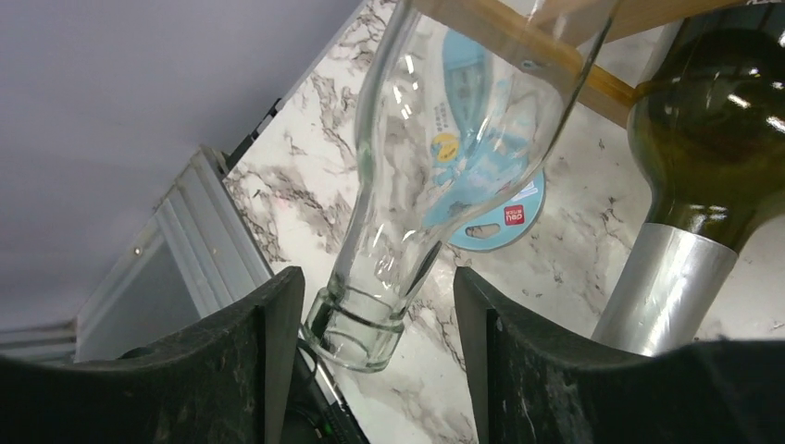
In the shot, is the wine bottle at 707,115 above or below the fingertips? above
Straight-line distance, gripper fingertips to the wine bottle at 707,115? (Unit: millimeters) 120 millimeters
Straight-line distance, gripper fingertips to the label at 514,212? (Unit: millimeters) 129 millimeters
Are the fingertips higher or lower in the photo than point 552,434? higher
